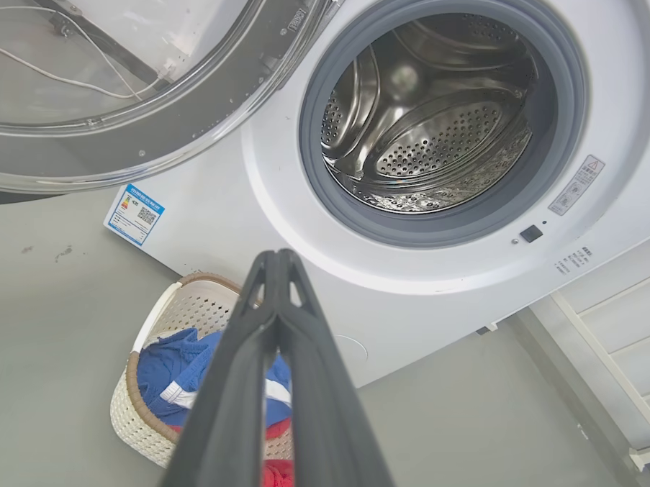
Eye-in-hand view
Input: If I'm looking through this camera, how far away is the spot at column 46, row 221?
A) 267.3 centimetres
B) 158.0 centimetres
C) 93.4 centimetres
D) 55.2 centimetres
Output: D) 55.2 centimetres
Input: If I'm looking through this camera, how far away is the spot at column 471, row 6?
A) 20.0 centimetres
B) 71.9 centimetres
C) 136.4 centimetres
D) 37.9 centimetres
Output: D) 37.9 centimetres
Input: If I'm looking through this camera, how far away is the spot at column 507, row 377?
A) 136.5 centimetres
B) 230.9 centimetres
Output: A) 136.5 centimetres
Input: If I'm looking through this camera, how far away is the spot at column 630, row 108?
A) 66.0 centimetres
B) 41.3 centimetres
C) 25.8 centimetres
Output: B) 41.3 centimetres
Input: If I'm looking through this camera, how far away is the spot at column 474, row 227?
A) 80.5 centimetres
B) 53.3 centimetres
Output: B) 53.3 centimetres
